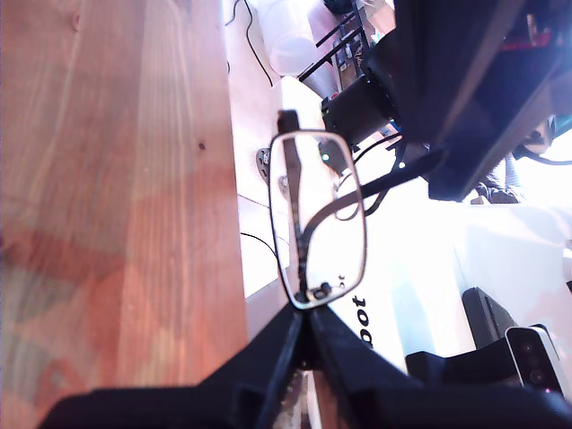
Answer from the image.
Input: For this image, determine the depth of the point at (x=188, y=267). (in inches) Leave out the unit.
Output: 10.1
Input: closer to camera: the point at (x=2, y=367) or the point at (x=191, y=314)?
Output: point at (x=2, y=367)
Input: What's the distance from my viewpoint to the point at (x=118, y=214)? (in inches) Leave out the unit.
Output: 9.4
Input: Let me check the distance from the point at (x=108, y=230) to the point at (x=188, y=267). (in inches) Leave out the unit.
Output: 2.1
Input: From where the camera sits, does the point at (x=108, y=230) lie nearer than the point at (x=119, y=385)?
Output: No.
